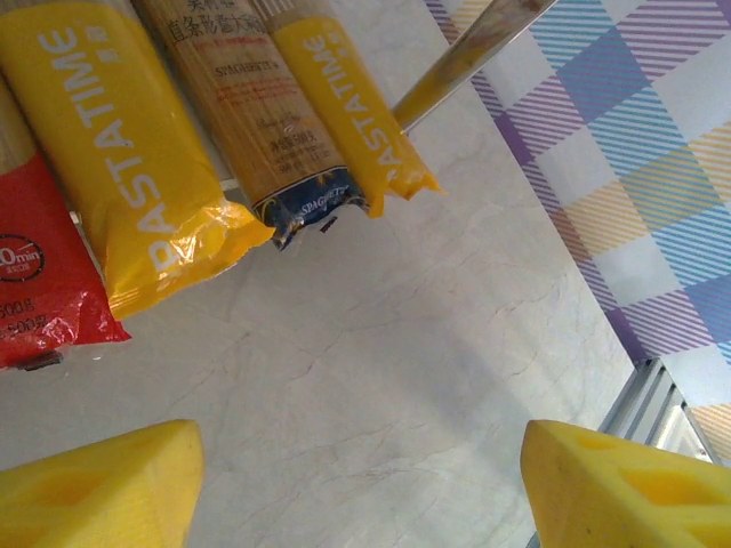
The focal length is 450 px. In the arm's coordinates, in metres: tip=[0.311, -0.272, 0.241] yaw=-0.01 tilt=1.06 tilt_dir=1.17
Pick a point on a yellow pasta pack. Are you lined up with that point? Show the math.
Yellow pasta pack: at (82, 67)
Where the gripper would land if it went straight down: (147, 488)
Error right in the picture ≈ -0.086 m
Error up in the picture ≈ 0.176 m
Picture right, in the arm's axes = (cos(yaw), sin(yaw)) = (cos(-0.01), sin(-0.01)) = (1.000, -0.010)
Picture up, in the arm's axes = (-sin(yaw), cos(yaw)) = (0.010, 1.000)
Move = error right · picture right + error up · picture up = -0.086 · (1.000, -0.010) + 0.176 · (0.010, 1.000) = (-0.084, 0.177) m
Goal = tip + move = (0.311, -0.272) + (-0.084, 0.177) = (0.227, -0.095) m
Distance to move = √((-0.084)² + 0.177²) = 0.196 m
Lined up (within 0.02 m)? 0.196 ≥ 0.02, so no
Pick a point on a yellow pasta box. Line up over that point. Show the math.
Yellow pasta box: at (315, 46)
Where the gripper would land if it went straight down: (147, 488)
Error right in the picture ≈ 0.036 m
Error up in the picture ≈ 0.285 m
Picture right, in the arm's axes = (cos(yaw), sin(yaw)) = (cos(-0.01), sin(-0.01)) = (1.000, -0.010)
Picture up, in the arm's axes = (-sin(yaw), cos(yaw)) = (0.010, 1.000)
Move = error right · picture right + error up · picture up = 0.036 · (1.000, -0.010) + 0.285 · (0.010, 1.000) = (0.039, 0.285) m
Goal = tip + move = (0.311, -0.272) + (0.039, 0.285) = (0.350, 0.013) m
Distance to move = √(0.039² + 0.285²) = 0.288 m
Lined up to begin with (within 0.02 m)? 0.288 ≥ 0.02, so no
